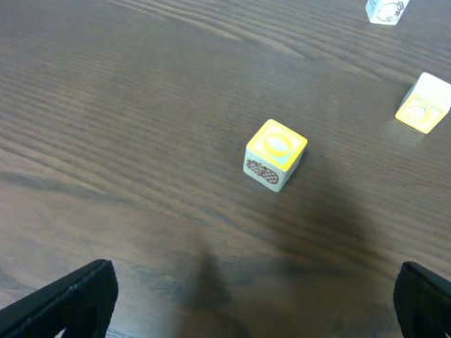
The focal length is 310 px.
Weighing the block at (276, 145) against the cream cube at (385, 14), the one closer to the hand is the block.
